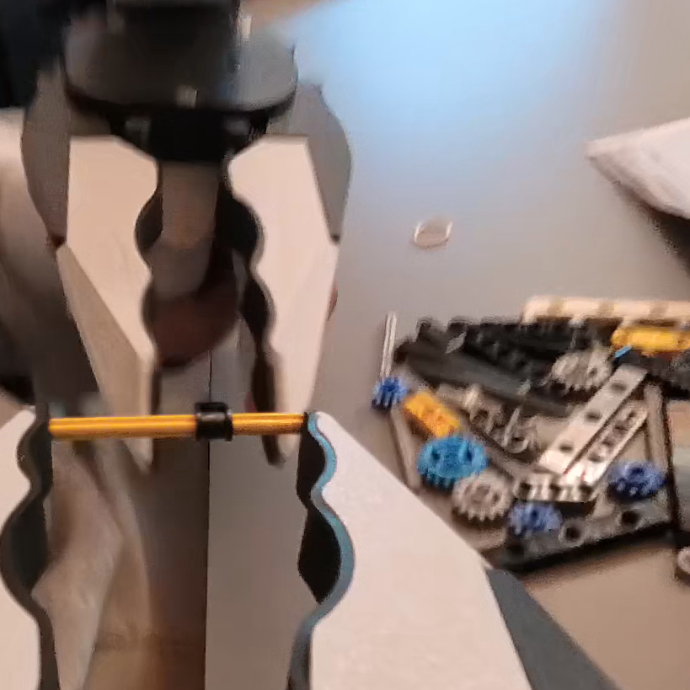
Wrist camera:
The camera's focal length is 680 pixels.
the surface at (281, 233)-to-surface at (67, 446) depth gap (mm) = 70
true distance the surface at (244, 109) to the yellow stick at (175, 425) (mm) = 112
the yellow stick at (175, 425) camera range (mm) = 141
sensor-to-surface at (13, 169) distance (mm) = 298
